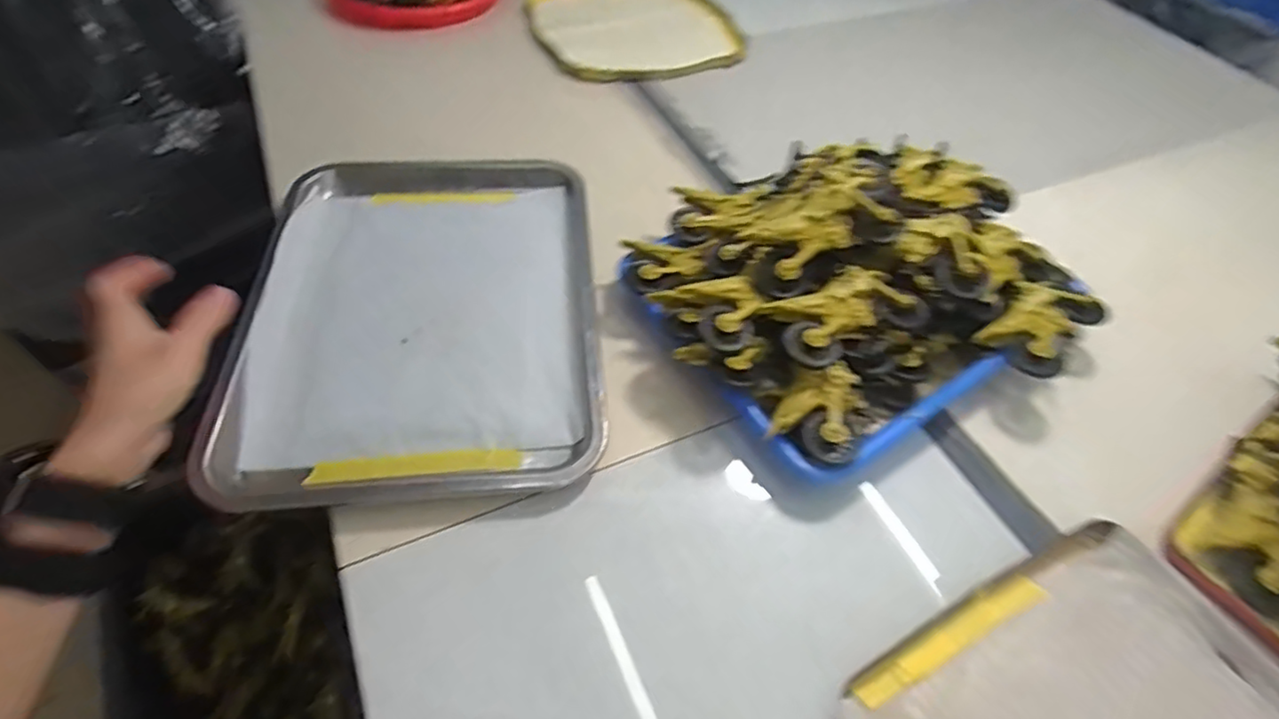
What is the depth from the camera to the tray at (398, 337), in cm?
49.9
